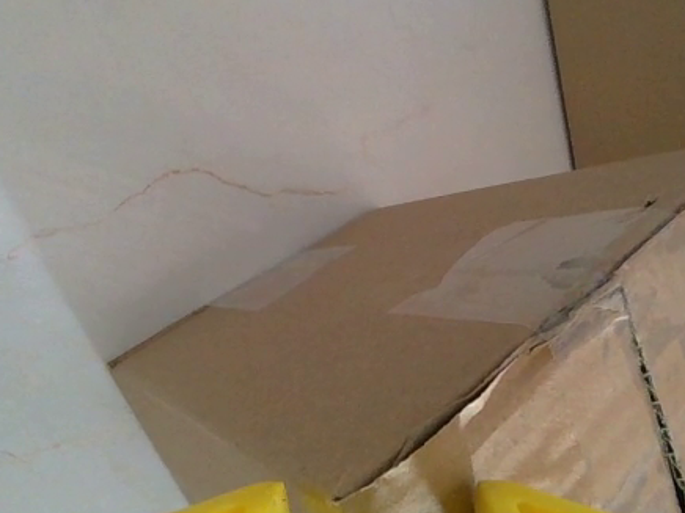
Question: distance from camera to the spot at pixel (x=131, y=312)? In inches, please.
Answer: 8.7 inches

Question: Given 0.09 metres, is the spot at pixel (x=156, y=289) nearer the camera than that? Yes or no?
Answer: no

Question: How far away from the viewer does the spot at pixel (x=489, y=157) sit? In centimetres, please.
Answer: 31.5 centimetres

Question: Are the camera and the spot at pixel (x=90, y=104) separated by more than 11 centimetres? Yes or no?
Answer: yes

